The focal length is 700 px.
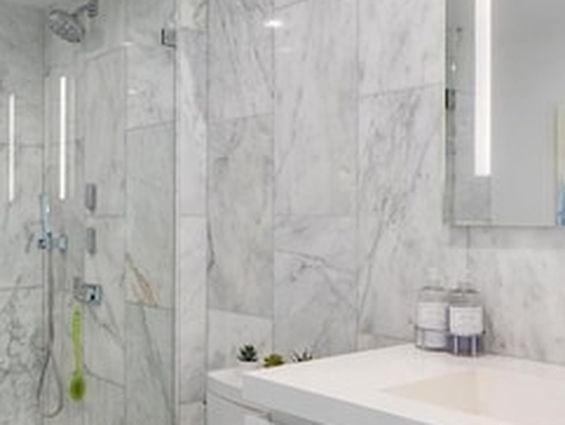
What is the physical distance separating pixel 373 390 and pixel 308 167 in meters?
0.98

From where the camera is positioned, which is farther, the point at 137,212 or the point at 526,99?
the point at 137,212

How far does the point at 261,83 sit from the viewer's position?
2363 millimetres

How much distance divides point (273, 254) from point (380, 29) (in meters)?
0.78

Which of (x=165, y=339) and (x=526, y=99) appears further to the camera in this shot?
(x=165, y=339)

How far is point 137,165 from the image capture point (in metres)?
2.55

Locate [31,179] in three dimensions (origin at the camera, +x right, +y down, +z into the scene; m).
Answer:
(-0.98, -0.13, 2.59)

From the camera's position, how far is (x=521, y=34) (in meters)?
1.71

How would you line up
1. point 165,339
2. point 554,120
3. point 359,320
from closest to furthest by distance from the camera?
point 554,120, point 359,320, point 165,339

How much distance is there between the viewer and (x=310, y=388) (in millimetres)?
1316

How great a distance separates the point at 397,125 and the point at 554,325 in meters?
0.64

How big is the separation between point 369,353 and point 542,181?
55cm

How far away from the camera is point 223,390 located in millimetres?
2073

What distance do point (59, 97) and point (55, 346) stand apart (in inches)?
38.6

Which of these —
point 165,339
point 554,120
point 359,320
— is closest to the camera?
point 554,120

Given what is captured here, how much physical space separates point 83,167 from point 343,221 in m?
1.06

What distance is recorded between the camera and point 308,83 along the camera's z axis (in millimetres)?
2193

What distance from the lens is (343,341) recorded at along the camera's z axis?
2.09 metres

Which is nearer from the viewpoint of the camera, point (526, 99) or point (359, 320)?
point (526, 99)

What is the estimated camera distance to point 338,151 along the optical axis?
2099 millimetres

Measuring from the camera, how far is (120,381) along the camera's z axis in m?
2.59

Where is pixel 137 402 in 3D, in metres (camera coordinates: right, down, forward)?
(-0.55, 0.71, 2.55)

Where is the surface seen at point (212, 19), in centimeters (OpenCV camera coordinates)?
(-27, -72, 257)
